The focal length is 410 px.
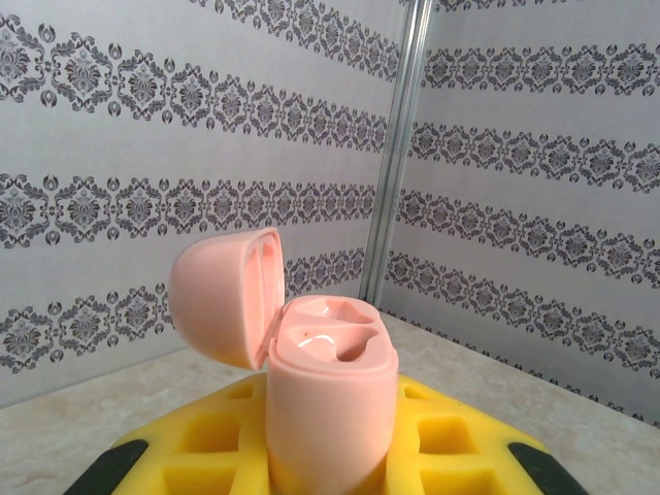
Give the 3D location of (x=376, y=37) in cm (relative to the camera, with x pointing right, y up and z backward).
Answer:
(9.6, 38.0, -71.9)

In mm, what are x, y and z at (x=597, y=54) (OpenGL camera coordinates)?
(417, 299, -609)

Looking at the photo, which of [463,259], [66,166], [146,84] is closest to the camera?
[66,166]

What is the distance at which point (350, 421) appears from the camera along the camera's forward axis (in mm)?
61

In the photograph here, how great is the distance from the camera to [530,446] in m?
0.066

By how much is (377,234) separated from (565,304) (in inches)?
14.56

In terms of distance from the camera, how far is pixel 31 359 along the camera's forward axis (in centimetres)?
42.1

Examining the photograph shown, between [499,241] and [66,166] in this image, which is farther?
[499,241]

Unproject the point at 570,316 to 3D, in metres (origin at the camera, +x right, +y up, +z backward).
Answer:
(0.412, -0.108, -0.669)

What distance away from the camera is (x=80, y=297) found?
44.5cm

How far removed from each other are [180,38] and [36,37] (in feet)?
0.475

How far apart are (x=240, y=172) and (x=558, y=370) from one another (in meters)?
0.618

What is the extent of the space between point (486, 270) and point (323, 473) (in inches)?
29.60

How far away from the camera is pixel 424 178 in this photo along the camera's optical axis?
0.808 metres

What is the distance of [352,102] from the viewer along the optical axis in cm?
71.3

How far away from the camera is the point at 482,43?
0.711m

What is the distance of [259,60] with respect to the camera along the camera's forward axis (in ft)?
1.784

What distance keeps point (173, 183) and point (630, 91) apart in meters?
0.659

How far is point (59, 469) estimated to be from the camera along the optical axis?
1.145 feet

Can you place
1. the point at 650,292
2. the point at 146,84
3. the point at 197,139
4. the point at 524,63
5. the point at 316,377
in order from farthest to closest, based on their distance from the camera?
the point at 524,63 → the point at 650,292 → the point at 197,139 → the point at 146,84 → the point at 316,377

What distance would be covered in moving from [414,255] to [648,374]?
1.390ft

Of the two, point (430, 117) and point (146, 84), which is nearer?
point (146, 84)

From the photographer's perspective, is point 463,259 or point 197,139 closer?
point 197,139
